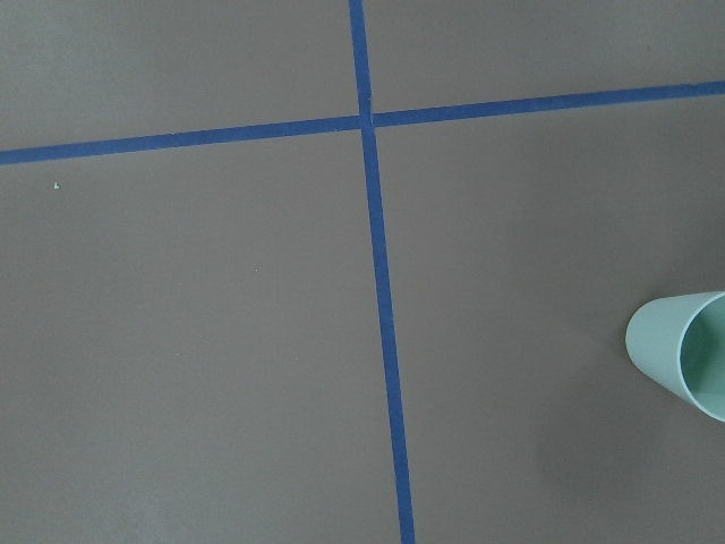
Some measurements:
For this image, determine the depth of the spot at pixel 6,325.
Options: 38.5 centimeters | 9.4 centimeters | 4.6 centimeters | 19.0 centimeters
38.5 centimeters

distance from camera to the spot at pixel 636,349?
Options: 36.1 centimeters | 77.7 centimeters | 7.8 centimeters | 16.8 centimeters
36.1 centimeters

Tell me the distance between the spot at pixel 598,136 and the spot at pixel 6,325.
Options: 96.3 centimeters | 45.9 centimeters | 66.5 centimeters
45.9 centimeters

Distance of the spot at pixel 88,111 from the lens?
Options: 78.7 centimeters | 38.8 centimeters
38.8 centimeters

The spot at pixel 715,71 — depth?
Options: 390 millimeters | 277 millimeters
390 millimeters

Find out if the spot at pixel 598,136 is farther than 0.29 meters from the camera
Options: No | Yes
Yes

